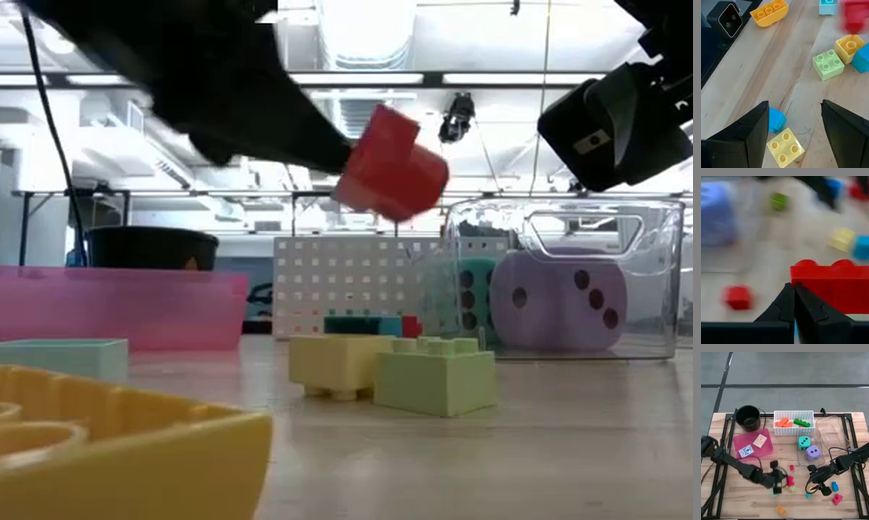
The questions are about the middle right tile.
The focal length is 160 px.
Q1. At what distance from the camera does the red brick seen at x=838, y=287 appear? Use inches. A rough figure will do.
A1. Looks like 4 inches.

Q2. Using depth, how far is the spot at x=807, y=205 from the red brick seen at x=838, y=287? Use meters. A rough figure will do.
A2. Roughly 0.28 meters.

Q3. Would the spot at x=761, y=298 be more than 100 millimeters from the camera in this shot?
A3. Yes.

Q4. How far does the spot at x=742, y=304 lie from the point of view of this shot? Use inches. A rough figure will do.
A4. Looks like 8 inches.

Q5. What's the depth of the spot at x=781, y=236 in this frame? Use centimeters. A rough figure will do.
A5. 29 centimeters, roughly.

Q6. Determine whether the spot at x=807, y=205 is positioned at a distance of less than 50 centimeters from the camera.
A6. Yes.

